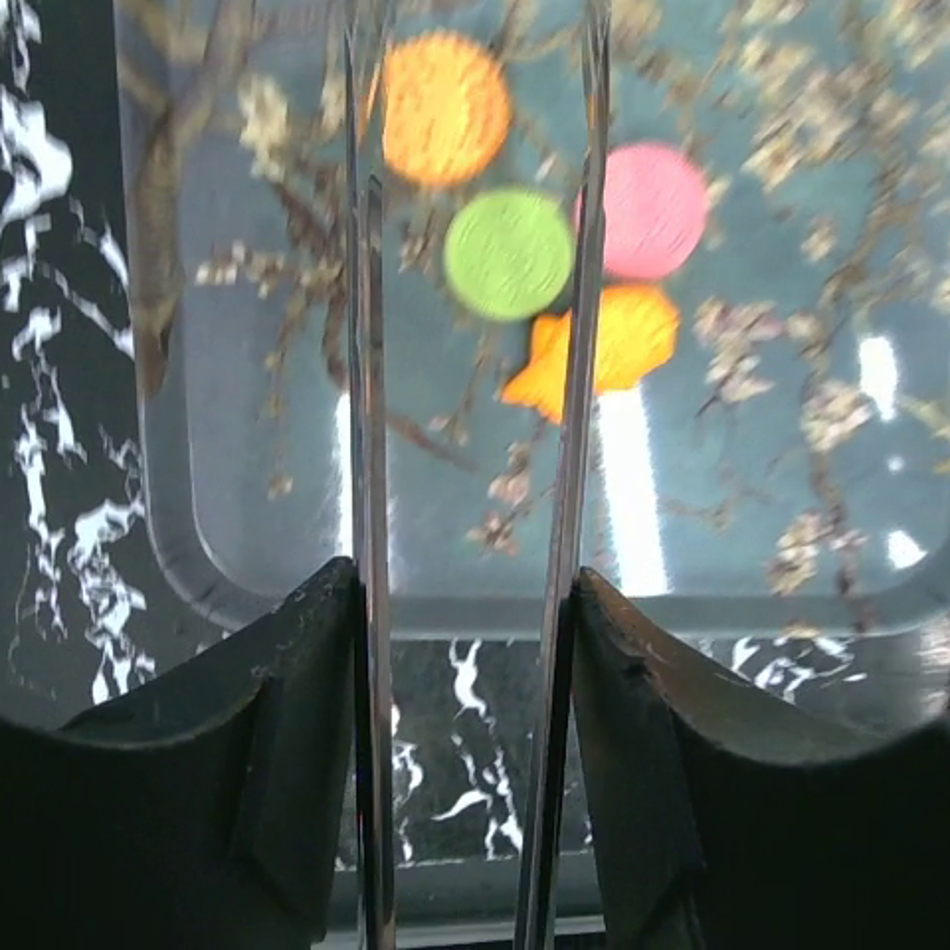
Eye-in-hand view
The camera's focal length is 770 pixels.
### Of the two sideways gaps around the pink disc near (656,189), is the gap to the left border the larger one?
yes

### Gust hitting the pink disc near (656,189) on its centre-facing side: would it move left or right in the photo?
right

